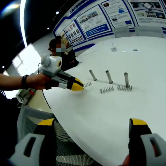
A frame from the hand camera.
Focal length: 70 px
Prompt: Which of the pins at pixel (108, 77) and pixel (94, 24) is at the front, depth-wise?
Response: The pins at pixel (108, 77)

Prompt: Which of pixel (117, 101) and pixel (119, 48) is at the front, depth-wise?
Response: Pixel (117, 101)

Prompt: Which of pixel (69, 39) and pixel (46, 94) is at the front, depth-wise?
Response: Pixel (46, 94)

